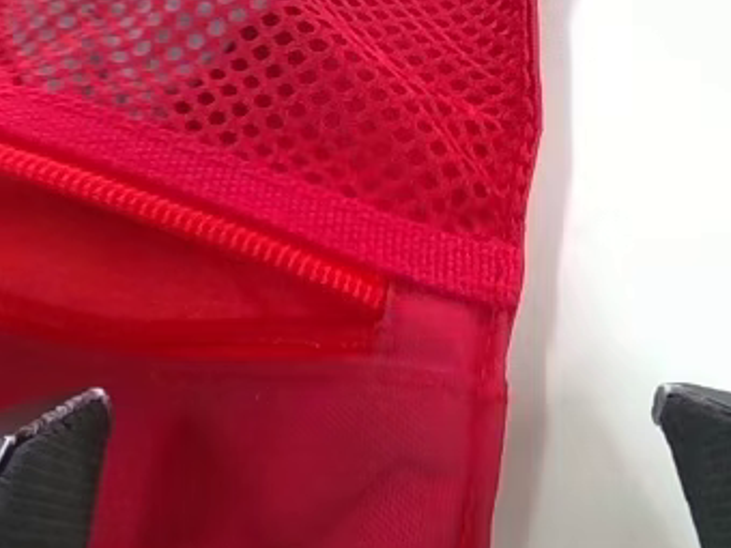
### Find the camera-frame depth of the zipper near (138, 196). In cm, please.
Approx. 11.1 cm

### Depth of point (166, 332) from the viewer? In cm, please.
Approx. 11.2 cm

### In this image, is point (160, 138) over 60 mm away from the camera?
Yes

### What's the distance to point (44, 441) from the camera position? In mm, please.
Approx. 75 mm

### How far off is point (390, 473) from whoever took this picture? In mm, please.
Approx. 104 mm

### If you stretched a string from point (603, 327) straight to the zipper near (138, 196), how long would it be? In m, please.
Approx. 0.074 m

